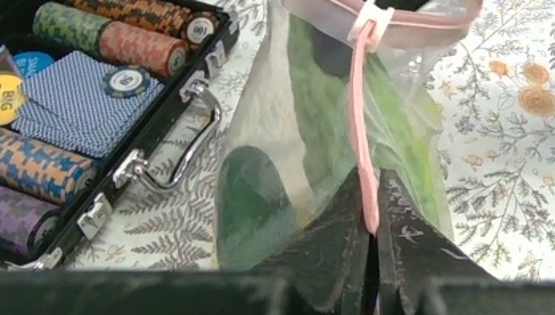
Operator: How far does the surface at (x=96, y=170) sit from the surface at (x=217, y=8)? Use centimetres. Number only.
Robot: 20.7
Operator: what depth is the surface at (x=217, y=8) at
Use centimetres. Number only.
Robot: 57.8
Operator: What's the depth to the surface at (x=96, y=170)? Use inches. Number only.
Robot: 18.5
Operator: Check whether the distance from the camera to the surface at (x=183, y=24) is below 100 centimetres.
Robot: yes
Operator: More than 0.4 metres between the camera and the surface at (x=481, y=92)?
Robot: yes
